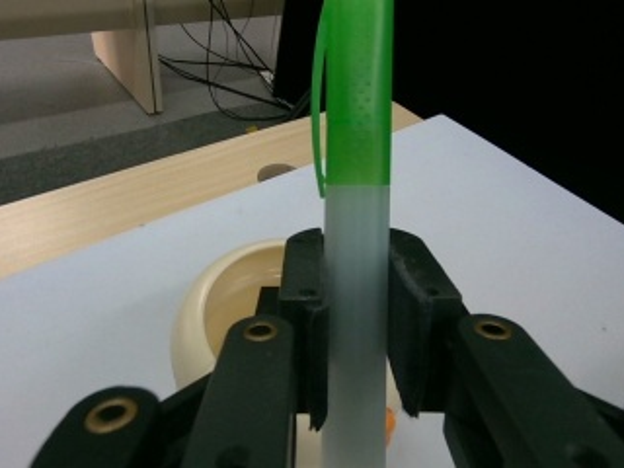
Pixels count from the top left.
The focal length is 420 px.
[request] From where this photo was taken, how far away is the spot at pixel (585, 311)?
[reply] 0.335 m
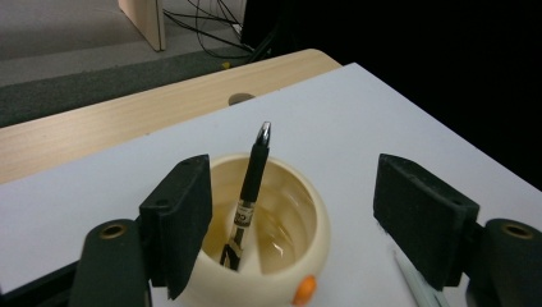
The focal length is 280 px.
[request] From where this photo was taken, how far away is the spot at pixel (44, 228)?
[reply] 0.227 m
